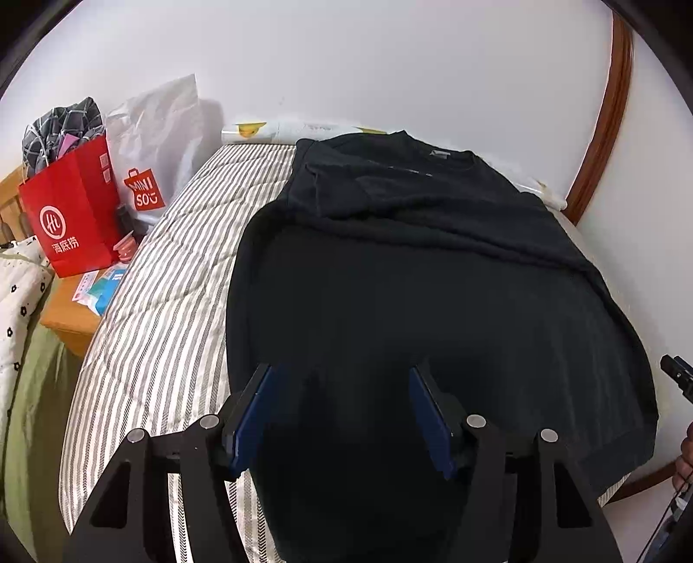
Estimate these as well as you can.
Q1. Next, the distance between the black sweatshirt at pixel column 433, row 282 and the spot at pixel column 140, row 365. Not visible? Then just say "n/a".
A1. 241 millimetres

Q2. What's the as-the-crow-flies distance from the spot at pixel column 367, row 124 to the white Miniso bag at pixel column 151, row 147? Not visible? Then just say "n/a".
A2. 428 millimetres

